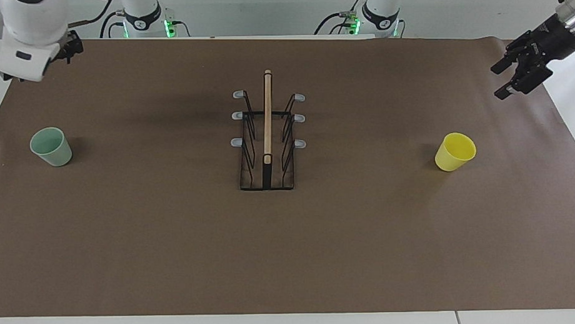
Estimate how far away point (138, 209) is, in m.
0.90
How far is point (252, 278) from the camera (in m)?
0.82
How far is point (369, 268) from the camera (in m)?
0.84
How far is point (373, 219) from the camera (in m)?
0.91
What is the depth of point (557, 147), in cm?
103.2
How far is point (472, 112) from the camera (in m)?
1.09
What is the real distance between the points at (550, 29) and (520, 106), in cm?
50.2
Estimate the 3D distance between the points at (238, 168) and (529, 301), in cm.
69.2
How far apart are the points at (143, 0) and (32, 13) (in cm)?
75.2
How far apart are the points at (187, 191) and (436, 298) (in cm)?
59.8
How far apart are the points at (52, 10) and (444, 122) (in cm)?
97.1
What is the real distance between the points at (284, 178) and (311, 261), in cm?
20.5
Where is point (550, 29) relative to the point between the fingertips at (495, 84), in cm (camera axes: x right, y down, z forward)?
2.6, -8.9, -11.8
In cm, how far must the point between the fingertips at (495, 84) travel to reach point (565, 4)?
19.0
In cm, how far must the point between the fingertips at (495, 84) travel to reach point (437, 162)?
26.2
